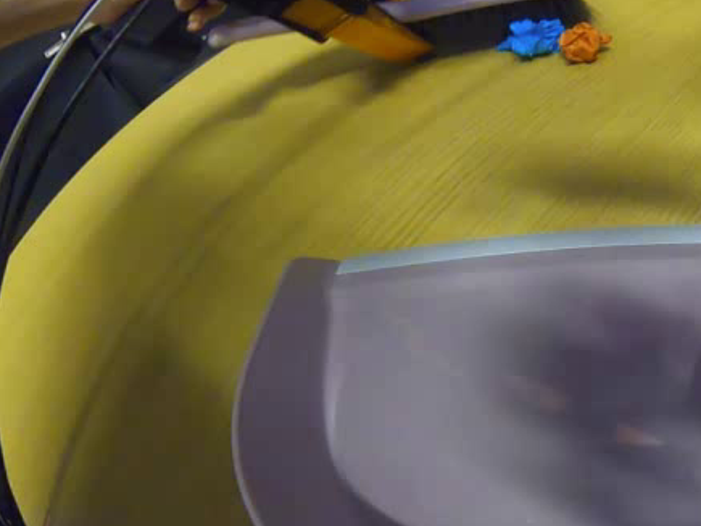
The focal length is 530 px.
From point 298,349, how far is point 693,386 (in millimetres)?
141

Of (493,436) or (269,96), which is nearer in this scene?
(493,436)

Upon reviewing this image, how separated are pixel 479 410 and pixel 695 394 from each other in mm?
73

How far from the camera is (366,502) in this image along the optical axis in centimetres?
15.7

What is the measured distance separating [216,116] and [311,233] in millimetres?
301

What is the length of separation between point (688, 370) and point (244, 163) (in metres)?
0.370

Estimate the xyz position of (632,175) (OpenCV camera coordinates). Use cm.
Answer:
(13.5, -5.8, 23.3)

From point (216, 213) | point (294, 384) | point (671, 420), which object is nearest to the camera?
point (671, 420)

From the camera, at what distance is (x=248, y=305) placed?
29.9cm

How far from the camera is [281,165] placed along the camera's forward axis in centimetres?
38.5

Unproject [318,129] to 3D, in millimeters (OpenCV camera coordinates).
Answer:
(-33, -117, 395)

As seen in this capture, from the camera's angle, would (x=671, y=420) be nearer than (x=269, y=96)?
Yes

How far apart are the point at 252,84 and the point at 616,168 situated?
0.433 metres

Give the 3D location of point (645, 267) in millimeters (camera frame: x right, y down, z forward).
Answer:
(100, -2, 159)

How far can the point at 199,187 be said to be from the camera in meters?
0.433

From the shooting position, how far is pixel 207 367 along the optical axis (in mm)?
287

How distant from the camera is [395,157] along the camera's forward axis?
32.6 centimetres

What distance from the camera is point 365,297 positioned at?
0.677 ft

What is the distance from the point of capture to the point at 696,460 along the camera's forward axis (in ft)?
0.384

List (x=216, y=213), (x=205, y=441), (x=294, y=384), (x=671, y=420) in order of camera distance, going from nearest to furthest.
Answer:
(x=671, y=420), (x=294, y=384), (x=205, y=441), (x=216, y=213)

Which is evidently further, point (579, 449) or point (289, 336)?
point (289, 336)

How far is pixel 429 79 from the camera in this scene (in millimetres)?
379

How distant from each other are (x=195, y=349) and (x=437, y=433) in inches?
7.36
